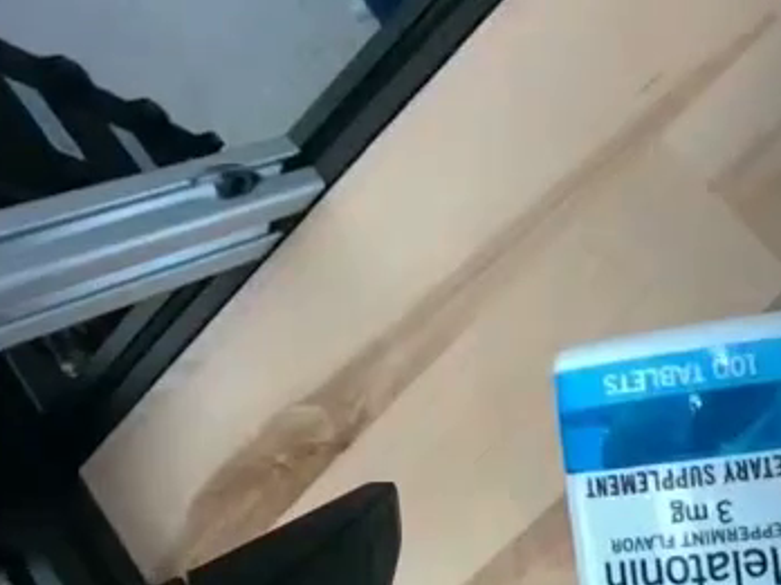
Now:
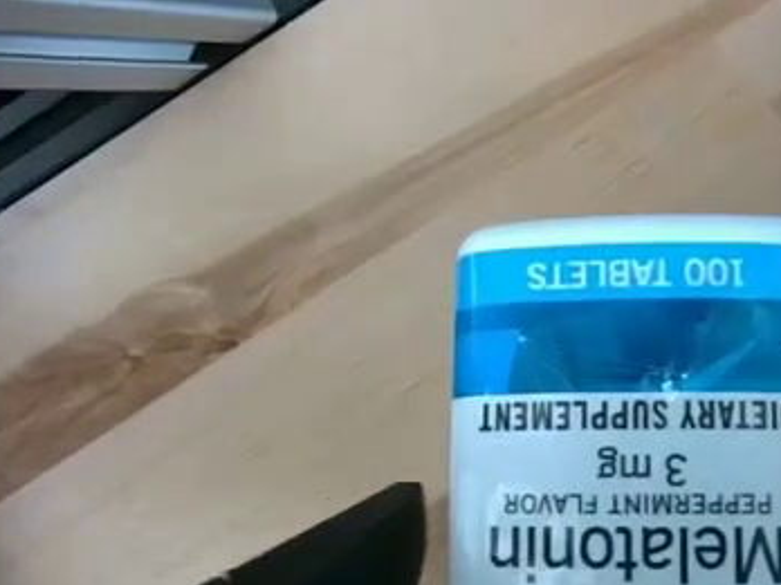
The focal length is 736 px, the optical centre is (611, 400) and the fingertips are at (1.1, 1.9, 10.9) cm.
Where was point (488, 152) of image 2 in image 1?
[502, 263]
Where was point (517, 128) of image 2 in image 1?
[522, 240]
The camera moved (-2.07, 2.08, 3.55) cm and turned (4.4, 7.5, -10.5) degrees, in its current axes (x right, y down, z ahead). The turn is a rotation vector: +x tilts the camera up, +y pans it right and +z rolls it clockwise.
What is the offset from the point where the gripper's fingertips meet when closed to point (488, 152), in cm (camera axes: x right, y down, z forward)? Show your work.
Match in image 1: (502, 263)
Lens distortion: small
Without the rotation = (502, 263) rotated by (-4.4, -7.5, 10.5) degrees = (426, 291)
Disparity in y = 291 - 152 = 139 px
Pixels from centre = 291 - 400 = -109 px
Depth = (focal length * move down - pixels from centre * move ahead) / disparity = (736 * 2.08 - (-109) * 3.55) / 139 = (1530.88 - (-386.95)) / 139 = 1917.83 / 139 = 13.8 cm
Right of the camera = (x - centre x) * depth / focal length = (488 - 611) * 13.8 / 736 = -2.3 cm
Down from the camera = (y - centre y) * depth / focal length = (152 - 400) * 13.8 / 736 = -4.7 cm
From the fingertips = (right, down, depth) - fingertips = (-2.3, -4.7, 13.8) - (1.1, 1.9, 10.9) = (-3.4, -6.6, 2.9) cm
Would closing now pinch that exact spot? no
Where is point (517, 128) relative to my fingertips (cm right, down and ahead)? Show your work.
Match in image 1: (522, 240)
Lens distortion: small
Without the rotation = (522, 240) rotated by (-4.4, -7.5, 10.5) degrees = (451, 273)
Disparity in y = 273 - 128 = 145 px
Pixels from centre = 273 - 400 = -127 px
Depth = (focal length * move down - pixels from centre * move ahead) / disparity = (736 * 2.08 - (-127) * 3.55) / 145 = (1530.88 - (-450.85)) / 145 = 1981.73 / 145 = 13.7 cm
Right of the camera = (x - centre x) * depth / focal length = (517 - 611) * 13.7 / 736 = -1.7 cm
Down from the camera = (y - centre y) * depth / focal length = (128 - 400) * 13.7 / 736 = -5.1 cm
From the fingertips = (right, down, depth) - fingertips = (-1.7, -5.1, 13.7) - (1.1, 1.9, 10.9) = (-2.8, -7.0, 2.8) cm
Would closing now pinch that exact spot? no
